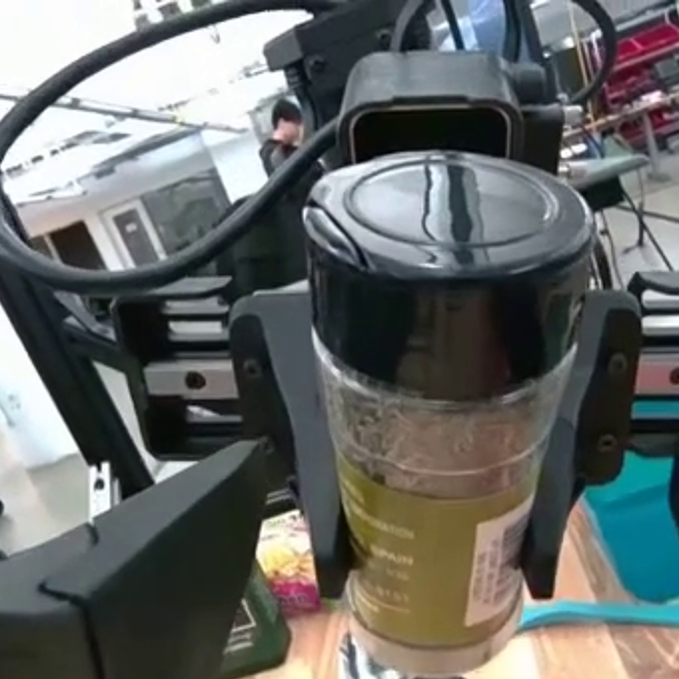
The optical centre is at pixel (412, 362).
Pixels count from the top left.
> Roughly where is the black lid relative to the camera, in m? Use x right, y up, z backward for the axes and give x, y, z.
(0.005, 0.018, -0.091)
